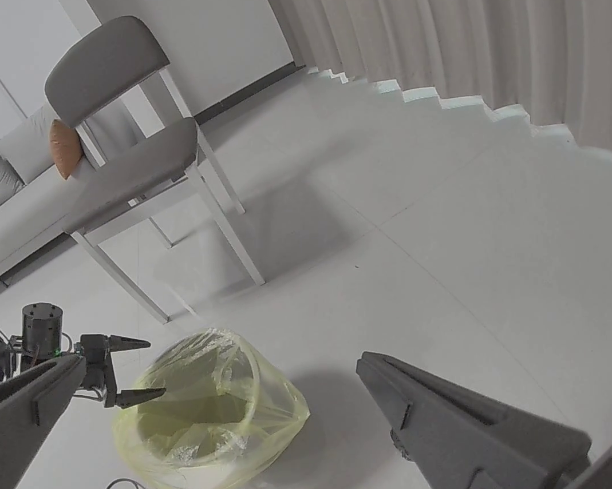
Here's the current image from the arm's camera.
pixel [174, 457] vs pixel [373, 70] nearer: pixel [174, 457]
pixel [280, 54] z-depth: 2.1 m
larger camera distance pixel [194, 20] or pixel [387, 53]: pixel [194, 20]
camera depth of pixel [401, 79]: 1.3 m
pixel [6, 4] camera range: 0.9 m
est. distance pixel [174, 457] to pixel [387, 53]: 1.7 m
